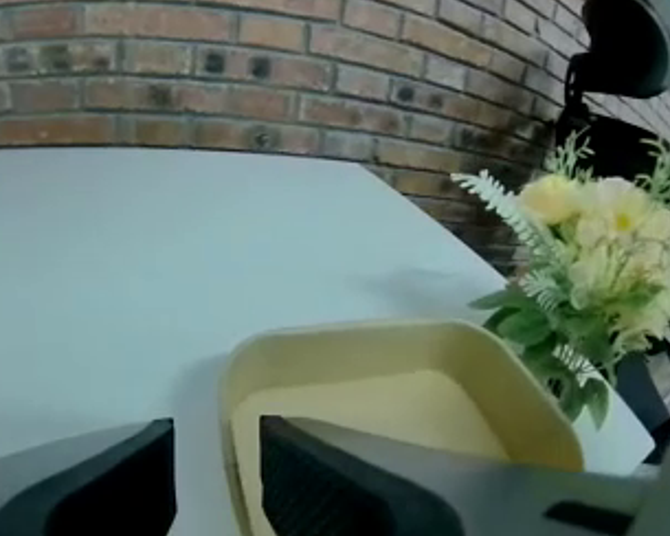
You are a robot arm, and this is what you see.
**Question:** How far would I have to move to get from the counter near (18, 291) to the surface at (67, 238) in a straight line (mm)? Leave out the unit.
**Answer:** 81

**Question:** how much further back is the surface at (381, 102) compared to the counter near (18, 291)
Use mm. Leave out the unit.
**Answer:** 448

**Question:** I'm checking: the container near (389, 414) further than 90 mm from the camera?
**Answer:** Yes

